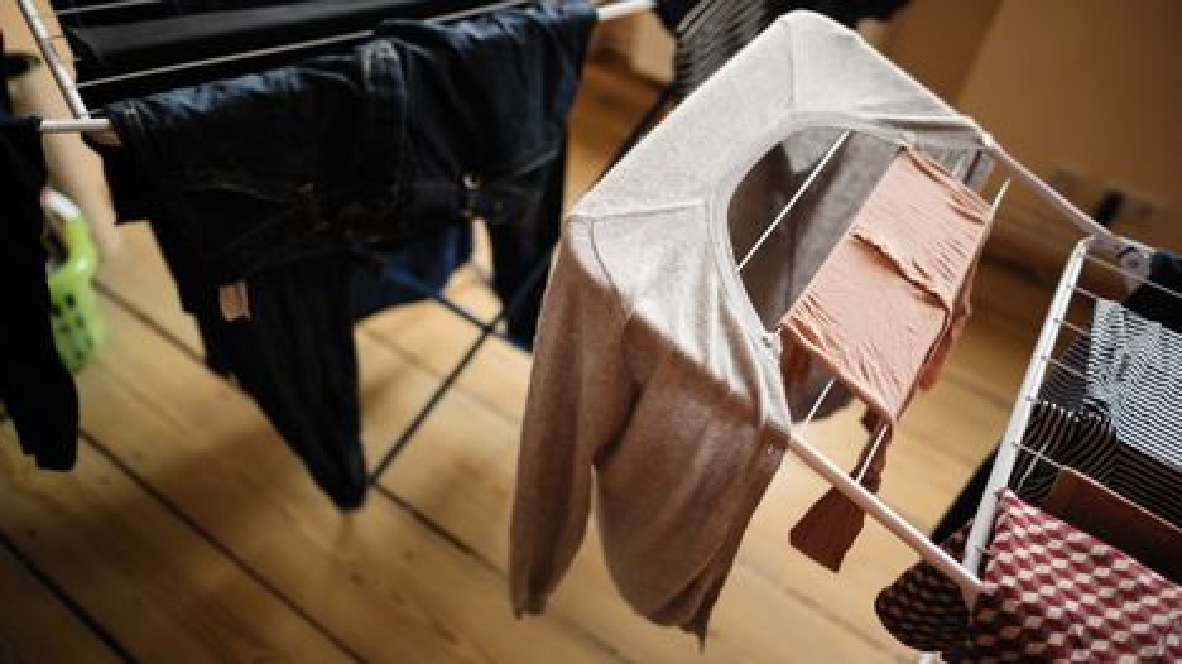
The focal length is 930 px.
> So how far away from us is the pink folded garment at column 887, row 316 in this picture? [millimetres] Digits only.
881
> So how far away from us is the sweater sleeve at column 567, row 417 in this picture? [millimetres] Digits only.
944
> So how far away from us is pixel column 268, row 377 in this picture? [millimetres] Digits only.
1140
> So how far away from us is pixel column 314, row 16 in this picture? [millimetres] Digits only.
1025
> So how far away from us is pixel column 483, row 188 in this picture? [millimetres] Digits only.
1151
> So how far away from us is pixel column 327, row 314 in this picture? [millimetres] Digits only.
1144
